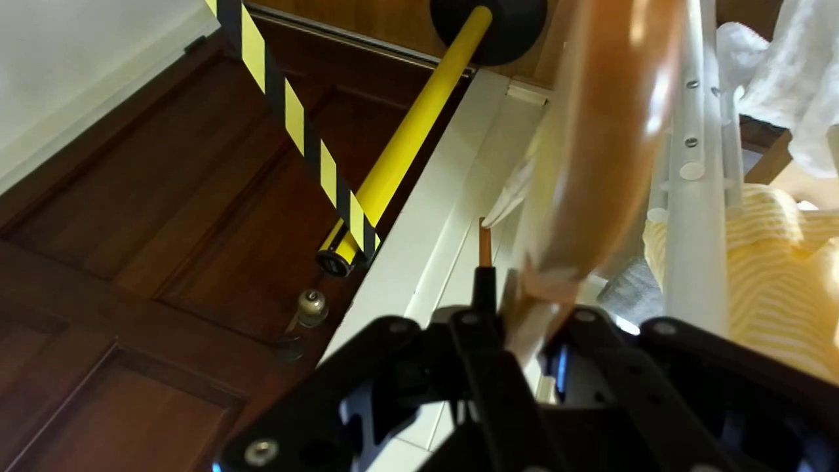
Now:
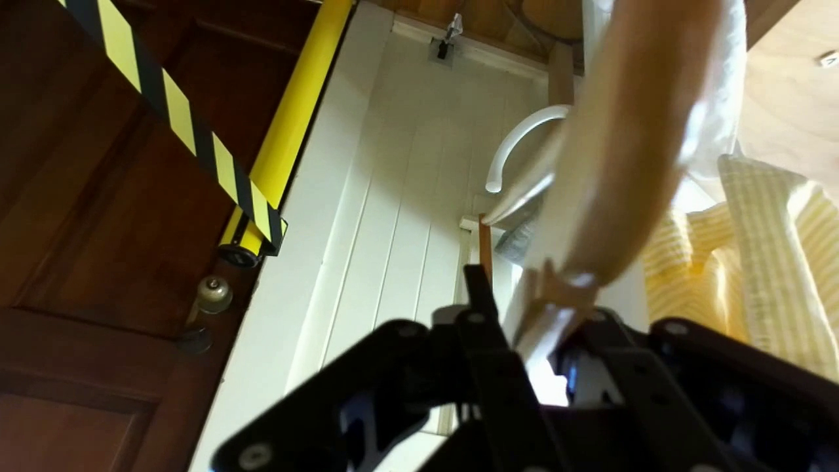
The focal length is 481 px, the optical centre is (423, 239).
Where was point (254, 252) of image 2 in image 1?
[348, 260]
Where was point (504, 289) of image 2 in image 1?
hidden
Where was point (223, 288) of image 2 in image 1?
[319, 302]
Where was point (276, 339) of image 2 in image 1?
hidden
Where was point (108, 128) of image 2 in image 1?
[252, 165]
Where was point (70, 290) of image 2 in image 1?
[197, 292]
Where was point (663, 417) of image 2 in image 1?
on the gripper
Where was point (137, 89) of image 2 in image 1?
[263, 88]
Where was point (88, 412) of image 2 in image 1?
[190, 399]
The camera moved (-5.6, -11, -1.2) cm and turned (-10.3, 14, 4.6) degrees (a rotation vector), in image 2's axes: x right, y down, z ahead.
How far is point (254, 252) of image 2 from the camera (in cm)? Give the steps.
Match in image 1: (348, 260)
Lens distortion: small
Without the rotation = (348, 260) rotated by (10.3, -14, -4.6) degrees = (217, 183)
Parallax in y = 183 - 252 = -69 px
Pixels from centre = 183 - 239 = -56 px
Depth = (focal length × move down - pixels from centre × move ahead) / parallax = (481 × (-11) - (-56) × (-1.2)) / (-69) = (-5291 - 67.2) / (-69) = -5358.2 / (-69) = 77.7 cm
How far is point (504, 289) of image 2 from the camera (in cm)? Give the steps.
Match in image 1: hidden, so can't triangulate
Depth ≈ 110.2 cm
